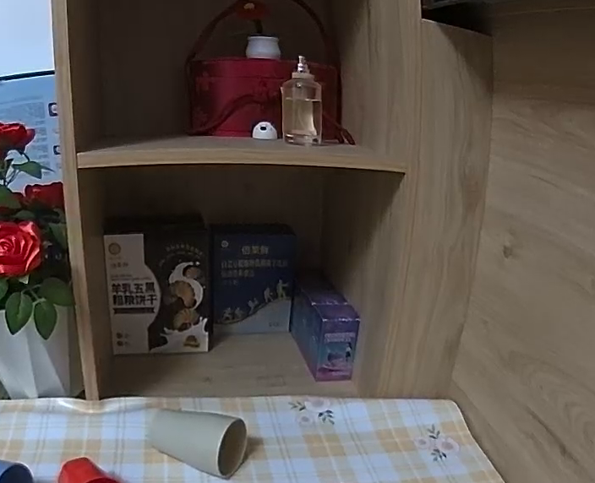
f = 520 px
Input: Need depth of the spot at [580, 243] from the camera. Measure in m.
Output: 0.529
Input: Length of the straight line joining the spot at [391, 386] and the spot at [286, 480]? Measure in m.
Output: 0.257
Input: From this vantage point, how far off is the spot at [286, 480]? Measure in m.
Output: 0.575
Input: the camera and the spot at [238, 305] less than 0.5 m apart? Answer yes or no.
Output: No.
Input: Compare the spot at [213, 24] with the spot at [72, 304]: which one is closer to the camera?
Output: spot at [72, 304]
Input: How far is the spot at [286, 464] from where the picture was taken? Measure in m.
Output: 0.602
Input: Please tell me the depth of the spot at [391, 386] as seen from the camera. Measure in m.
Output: 0.769
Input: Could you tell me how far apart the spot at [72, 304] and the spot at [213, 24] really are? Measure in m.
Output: 0.530
